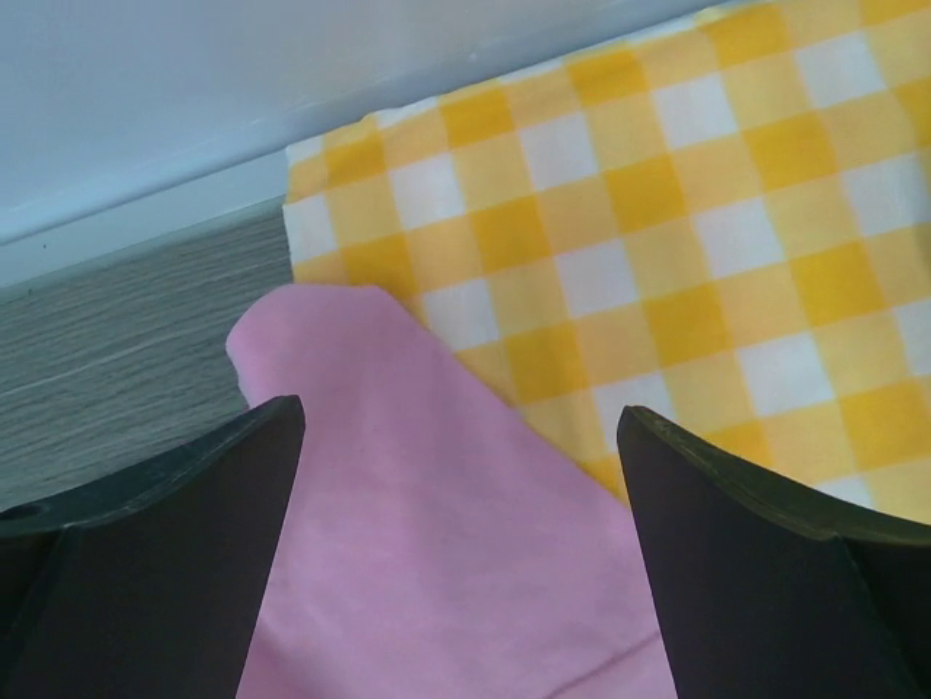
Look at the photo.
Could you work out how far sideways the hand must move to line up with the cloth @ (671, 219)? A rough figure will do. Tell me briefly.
Approximately 8 centimeters to the right.

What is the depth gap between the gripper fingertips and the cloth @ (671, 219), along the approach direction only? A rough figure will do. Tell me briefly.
Around 9 centimeters to go.

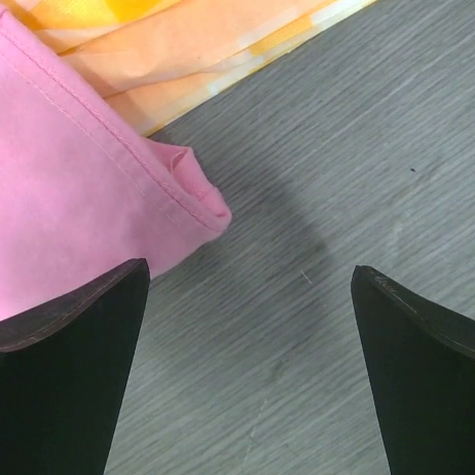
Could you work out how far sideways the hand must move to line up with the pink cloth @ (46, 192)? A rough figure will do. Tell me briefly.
Approximately 8 centimeters to the left.

